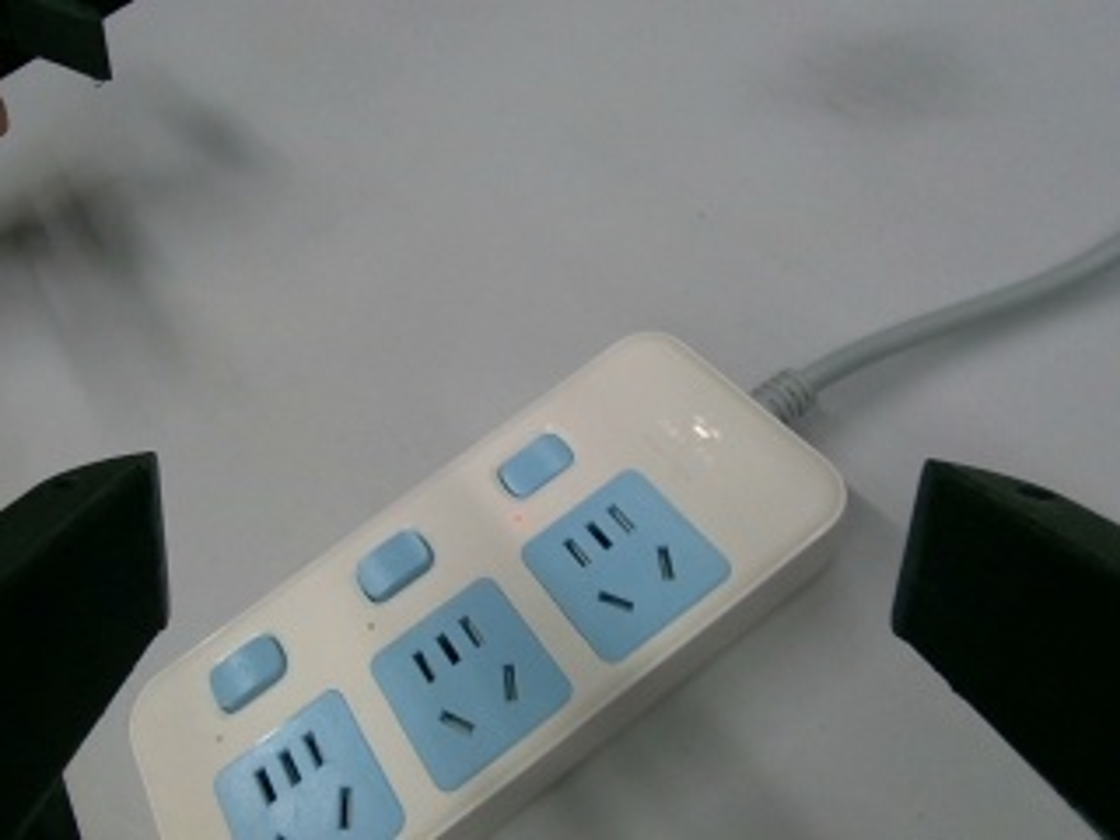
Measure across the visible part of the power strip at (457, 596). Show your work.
True span ≈ 7.2 cm
Endpoints: (392, 505), (576, 760)
Apparent span = √((576 - 392)² + (760 - 505)²) = 314 px
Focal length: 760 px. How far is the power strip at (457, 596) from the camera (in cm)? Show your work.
Depth = focal length · true span / apparent span = 760 · 7.2 / 314 = 17.4 cm
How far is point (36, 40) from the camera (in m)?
0.294
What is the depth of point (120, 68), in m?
0.447
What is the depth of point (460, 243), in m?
0.281
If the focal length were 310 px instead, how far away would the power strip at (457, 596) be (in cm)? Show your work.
Depth = focal length · true span / apparent span = 310 · 7.2 / 314 = 7.1 cm
